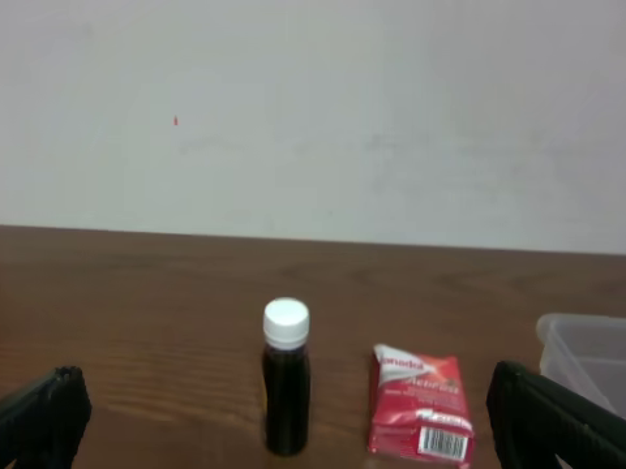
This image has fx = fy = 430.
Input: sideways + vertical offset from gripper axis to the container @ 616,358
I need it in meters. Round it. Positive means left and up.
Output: [-0.24, -0.13]
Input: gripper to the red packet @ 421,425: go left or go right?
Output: right
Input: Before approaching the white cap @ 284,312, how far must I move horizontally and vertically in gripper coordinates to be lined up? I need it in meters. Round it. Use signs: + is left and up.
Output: [-0.01, -0.09]
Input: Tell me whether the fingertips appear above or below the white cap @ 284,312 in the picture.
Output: below
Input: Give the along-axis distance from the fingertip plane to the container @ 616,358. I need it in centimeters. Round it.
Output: 16
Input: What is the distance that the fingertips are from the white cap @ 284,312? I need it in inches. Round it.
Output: 7
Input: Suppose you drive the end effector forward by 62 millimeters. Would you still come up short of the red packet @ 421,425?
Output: yes
